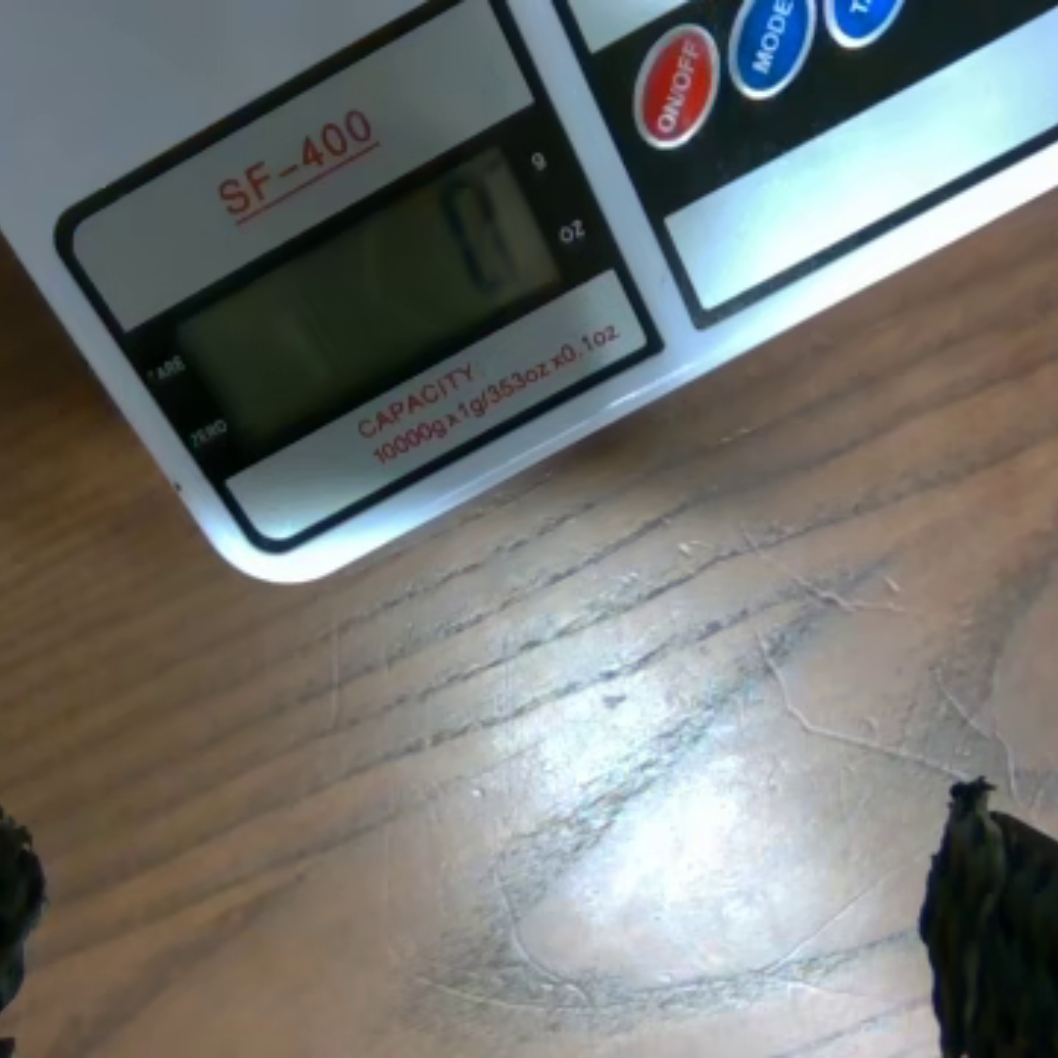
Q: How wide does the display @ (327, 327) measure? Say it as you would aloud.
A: Two centimetres.
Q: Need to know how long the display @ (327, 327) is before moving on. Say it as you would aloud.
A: Five centimetres.
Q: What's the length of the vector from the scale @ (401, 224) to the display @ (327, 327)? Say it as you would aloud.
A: Two centimetres.
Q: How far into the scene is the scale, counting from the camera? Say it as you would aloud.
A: Thirteen centimetres.
